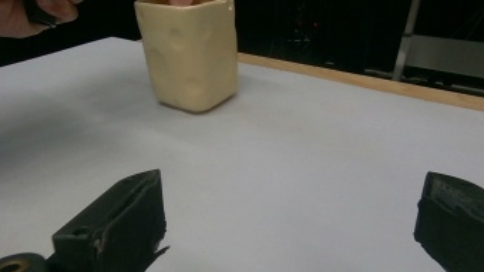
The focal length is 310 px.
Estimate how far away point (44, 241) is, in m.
0.21
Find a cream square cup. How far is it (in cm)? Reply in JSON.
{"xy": [188, 32], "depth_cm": 29.2}
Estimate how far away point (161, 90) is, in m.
0.35
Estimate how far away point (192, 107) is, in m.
0.34
